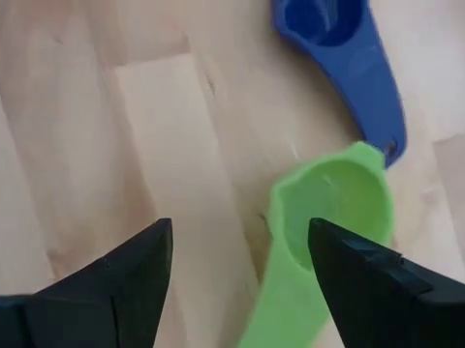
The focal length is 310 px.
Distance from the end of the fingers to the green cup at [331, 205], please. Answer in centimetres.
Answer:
Approx. 7.9cm
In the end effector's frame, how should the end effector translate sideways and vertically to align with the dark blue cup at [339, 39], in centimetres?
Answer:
5.6cm to the right and 6.6cm up
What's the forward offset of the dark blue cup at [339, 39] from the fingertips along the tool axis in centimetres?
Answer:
Approx. 8.9cm
